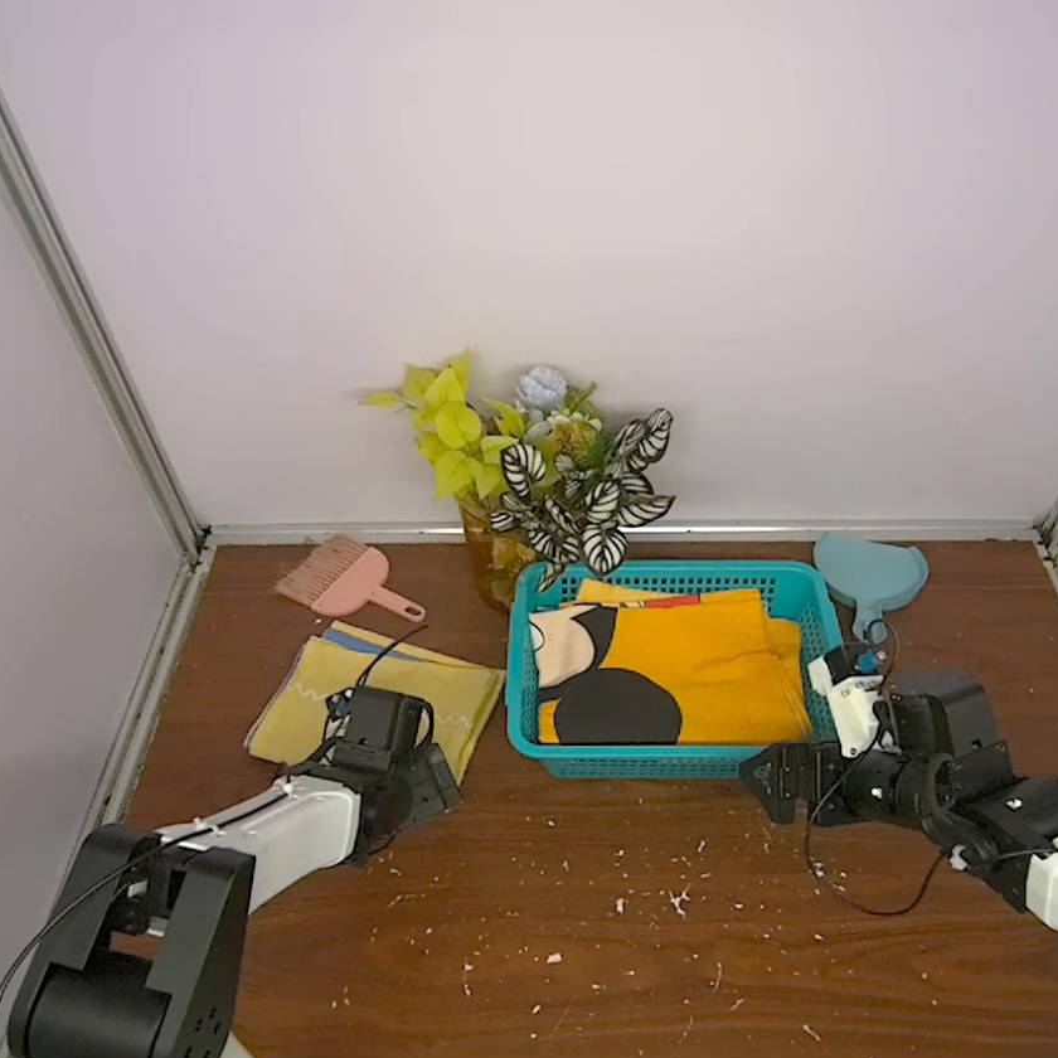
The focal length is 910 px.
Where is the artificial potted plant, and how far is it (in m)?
(554, 477), 0.928 m
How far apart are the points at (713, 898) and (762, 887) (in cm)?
5.3
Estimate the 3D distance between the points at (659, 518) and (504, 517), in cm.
16.1
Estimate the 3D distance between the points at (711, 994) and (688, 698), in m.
0.300
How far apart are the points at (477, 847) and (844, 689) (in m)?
0.420
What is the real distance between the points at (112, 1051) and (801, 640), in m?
0.788
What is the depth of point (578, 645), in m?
1.015
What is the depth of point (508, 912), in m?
0.902
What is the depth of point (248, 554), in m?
1.224
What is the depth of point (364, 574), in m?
1.198
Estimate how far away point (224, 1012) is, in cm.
49.4
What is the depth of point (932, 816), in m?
0.634
